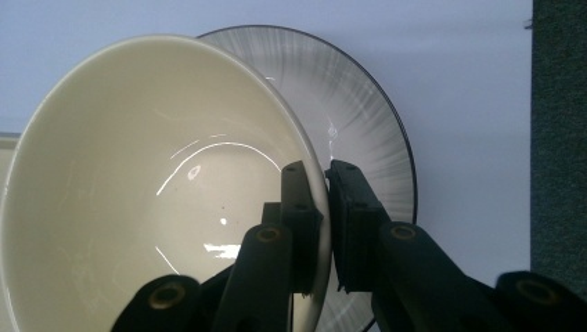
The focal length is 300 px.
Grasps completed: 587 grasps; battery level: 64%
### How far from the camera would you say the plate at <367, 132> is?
I'd say 6.0 in.

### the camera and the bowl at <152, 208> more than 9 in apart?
No.

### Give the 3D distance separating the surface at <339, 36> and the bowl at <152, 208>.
It's about 5.9 in.

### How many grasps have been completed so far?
587 grasps have been completed so far.

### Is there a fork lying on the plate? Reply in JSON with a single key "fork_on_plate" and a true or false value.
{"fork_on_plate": false}

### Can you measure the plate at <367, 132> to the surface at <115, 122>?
It comes to 4.9 in.

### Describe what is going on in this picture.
A black gripper has its two fingers on either side of the rim of a cream bowl. The bowl overlaps a grey streaked plate with a dark rim. They are on a pale surface, with a dark textured area along the right side.

